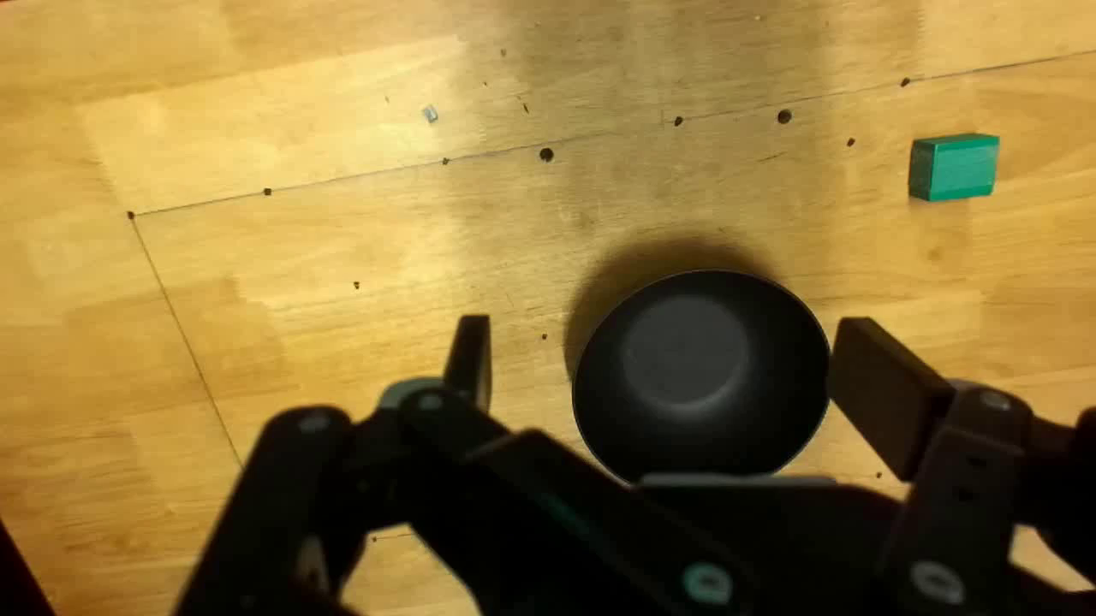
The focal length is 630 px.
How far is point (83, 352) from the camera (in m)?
0.490
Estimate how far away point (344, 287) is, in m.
0.464
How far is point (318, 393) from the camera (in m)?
0.491
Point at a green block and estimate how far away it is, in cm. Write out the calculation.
Position in the image: (953, 168)
Opposite edges: (954, 135), (954, 200)
Size in pixels = 200 - 135 = 65 px
Physical size ≈ 4.1 cm
Distance = focal length × physical size / size in pixels = 630 × 4.1 / 65 = 39.7 cm
